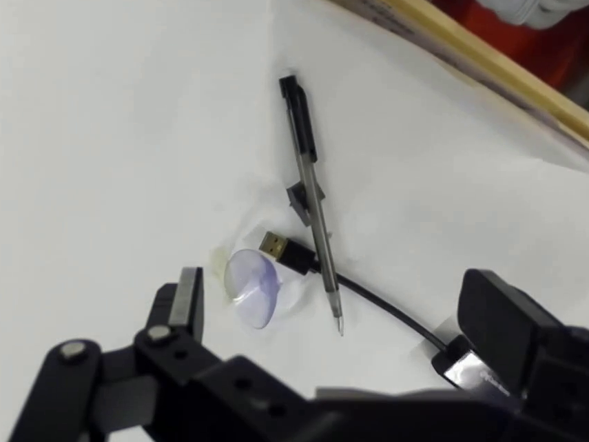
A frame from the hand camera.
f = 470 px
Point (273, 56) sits 240 millimetres from the camera.
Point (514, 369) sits 132 millimetres from the camera.
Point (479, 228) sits 284 millimetres from the camera.
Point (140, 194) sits 254 millimetres from the camera.
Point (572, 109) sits 165 millimetres from the camera.
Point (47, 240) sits 255 millimetres from the camera.
